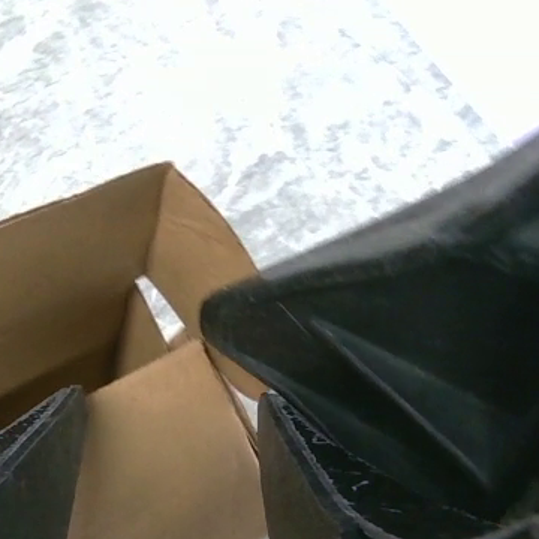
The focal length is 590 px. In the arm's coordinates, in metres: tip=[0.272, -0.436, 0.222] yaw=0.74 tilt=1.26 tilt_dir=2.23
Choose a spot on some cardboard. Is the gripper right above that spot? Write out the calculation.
Cardboard: pixel (159, 517)
Spot straight below the gripper: (162, 412)
Offset right in the picture ≈ 0.002 m
Offset up in the picture ≈ -0.026 m
Picture right, in the arm's axes = (cos(yaw), sin(yaw)) = (cos(0.74), sin(0.74)) = (0.738, 0.674)
Picture up, in the arm's axes = (-sin(yaw), cos(yaw)) = (-0.674, 0.738)
Move = offset right · picture right + offset up · picture up = 0.002 · (0.738, 0.674) + (-0.026) · (-0.674, 0.738) = (0.019, -0.018) m
Goal = tip + move = (0.272, -0.436) + (0.019, -0.018) = (0.291, -0.454) m
Length of the move = √(0.019² + (-0.018)²) = 0.026 m
Lined up (within 0.02 m)? 0.026 ≥ 0.02, so no
